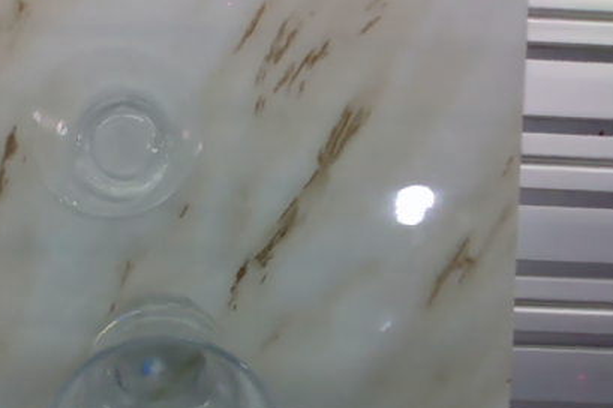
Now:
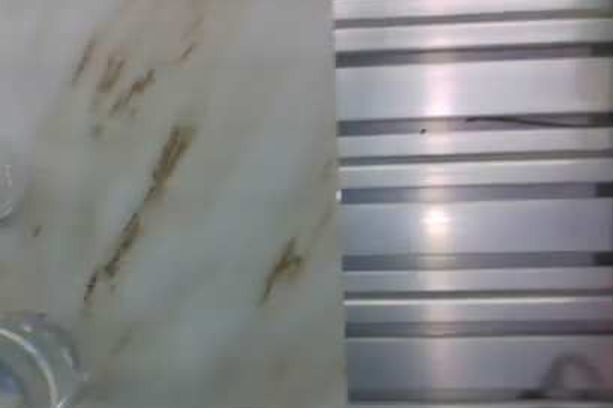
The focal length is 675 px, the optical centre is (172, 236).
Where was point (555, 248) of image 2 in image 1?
out of view
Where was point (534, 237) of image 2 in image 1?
out of view
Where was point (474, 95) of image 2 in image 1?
out of view
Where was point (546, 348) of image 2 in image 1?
out of view
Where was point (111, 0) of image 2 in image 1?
out of view
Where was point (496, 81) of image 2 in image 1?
out of view
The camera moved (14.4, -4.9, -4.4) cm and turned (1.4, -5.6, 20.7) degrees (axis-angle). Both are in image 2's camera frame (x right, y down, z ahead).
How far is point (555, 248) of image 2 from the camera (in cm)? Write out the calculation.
Same point in image 1: out of view, so can't triangulate
Depth by eye ≈ 39.2 cm
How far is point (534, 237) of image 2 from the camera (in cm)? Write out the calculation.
Same point in image 1: out of view, so can't triangulate
Depth by eye ≈ 39.2 cm
